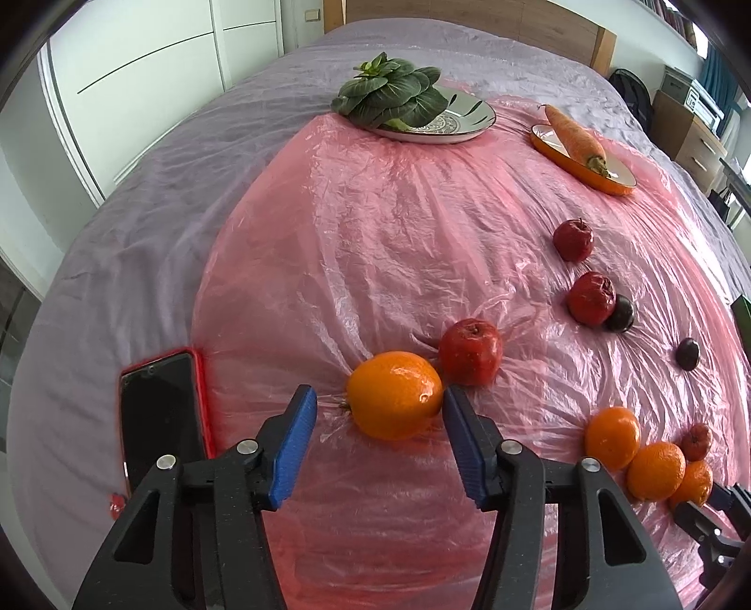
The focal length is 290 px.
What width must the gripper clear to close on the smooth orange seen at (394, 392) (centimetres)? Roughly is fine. About 4 cm
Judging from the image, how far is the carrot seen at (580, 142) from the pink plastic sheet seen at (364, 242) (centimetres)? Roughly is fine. About 32 cm
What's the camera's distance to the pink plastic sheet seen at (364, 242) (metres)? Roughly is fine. About 0.16 m
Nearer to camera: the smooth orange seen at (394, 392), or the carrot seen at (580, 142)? The smooth orange
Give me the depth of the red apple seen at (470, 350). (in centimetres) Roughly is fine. About 12 cm
